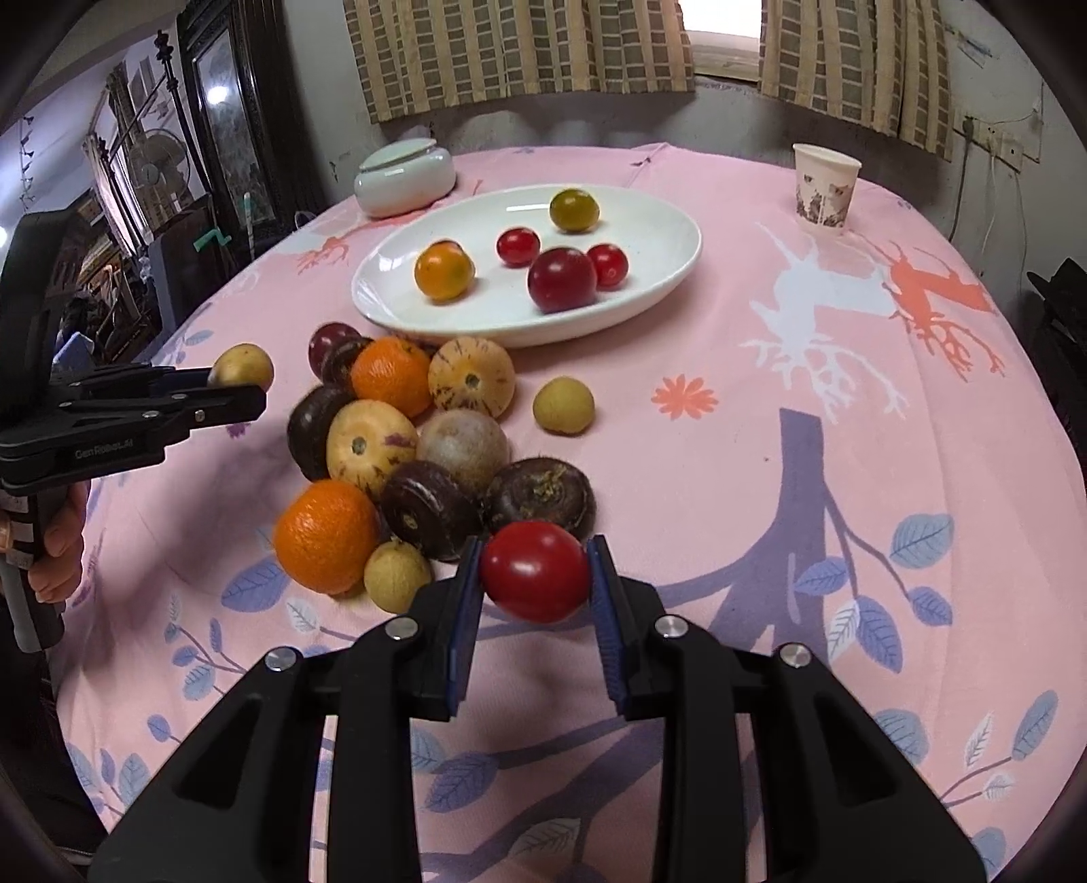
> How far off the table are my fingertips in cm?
2.8 cm
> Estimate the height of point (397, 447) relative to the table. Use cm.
2.5 cm
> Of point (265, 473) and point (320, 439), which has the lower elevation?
Point (265, 473)
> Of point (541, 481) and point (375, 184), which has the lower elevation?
Point (541, 481)
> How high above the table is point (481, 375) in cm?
2.6 cm
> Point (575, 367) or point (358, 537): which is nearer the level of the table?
Point (575, 367)
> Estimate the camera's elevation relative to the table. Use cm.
15.1 cm
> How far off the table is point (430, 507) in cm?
3.1 cm
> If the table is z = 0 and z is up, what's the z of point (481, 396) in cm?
1.9 cm
